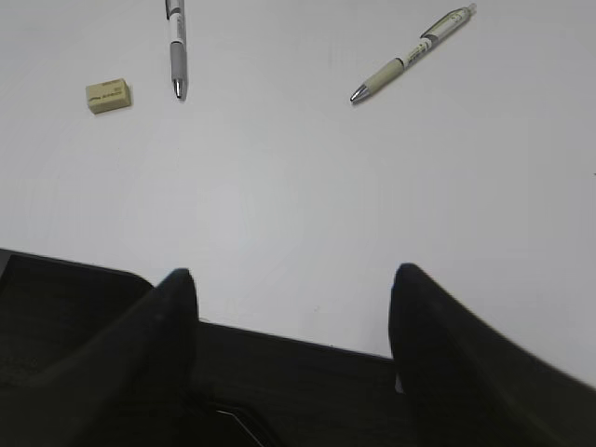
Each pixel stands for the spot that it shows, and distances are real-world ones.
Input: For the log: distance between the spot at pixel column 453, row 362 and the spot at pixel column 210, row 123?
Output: 0.327 metres
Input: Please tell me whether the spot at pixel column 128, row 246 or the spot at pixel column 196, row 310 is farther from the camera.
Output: The spot at pixel column 128, row 246
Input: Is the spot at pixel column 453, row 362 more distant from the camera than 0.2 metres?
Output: No
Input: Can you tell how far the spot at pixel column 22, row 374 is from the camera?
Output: 0.990 metres
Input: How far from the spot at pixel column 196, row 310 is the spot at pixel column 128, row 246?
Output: 0.242 metres
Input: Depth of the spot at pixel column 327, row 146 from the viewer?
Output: 0.363 metres
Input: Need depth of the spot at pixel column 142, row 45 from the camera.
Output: 0.411 metres
